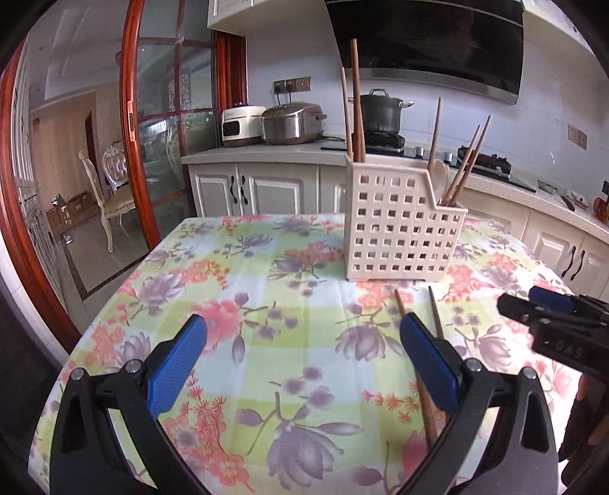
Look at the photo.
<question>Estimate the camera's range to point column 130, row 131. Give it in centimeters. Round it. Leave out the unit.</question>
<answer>83</answer>
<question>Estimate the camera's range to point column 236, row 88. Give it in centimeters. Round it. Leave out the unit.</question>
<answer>129</answer>
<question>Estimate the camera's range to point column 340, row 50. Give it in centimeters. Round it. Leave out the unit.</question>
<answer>82</answer>
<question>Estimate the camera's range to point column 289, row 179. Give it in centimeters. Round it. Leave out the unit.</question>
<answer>85</answer>
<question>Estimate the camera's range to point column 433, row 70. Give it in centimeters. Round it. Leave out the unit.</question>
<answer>71</answer>
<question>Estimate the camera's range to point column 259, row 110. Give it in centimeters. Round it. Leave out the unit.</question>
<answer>108</answer>
